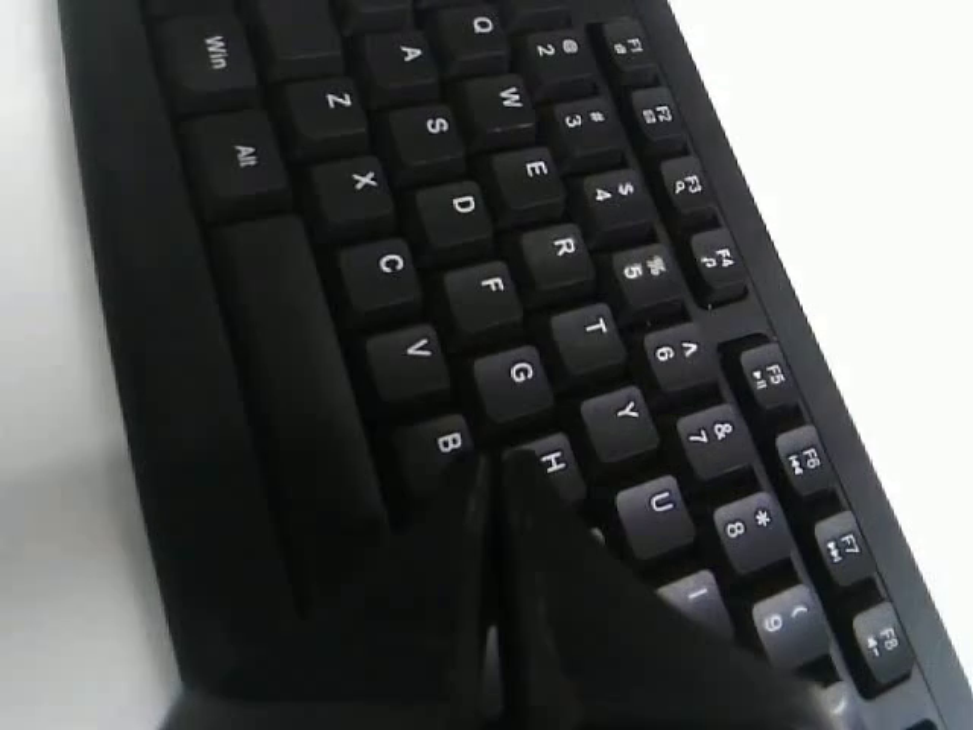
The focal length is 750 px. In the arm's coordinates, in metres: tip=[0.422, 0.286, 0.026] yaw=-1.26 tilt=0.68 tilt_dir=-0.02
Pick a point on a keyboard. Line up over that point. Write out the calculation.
Keyboard: at (456, 213)
Where the gripper would land: (461, 545)
Offset right in the picture ≈ -0.002 m
Offset up in the picture ≈ 0.068 m
Picture right, in the arm's axes = (cos(yaw), sin(yaw)) = (cos(-1.26), sin(-1.26)) = (0.306, -0.952)
Picture up, in the arm's axes = (-sin(yaw), cos(yaw)) = (0.952, 0.306)
Move = offset right × picture right + offset up × picture up = -0.002 × (0.306, -0.952) + 0.068 × (0.952, 0.306) = (0.064, 0.023) m
Goal = tip + move = (0.422, 0.286) + (0.064, 0.023) = (0.486, 0.309) m
Distance to move = √(0.064² + 0.023²) = 0.068 m
Lined up before moving (within 0.02 m)? 0.068 ≥ 0.02, so no
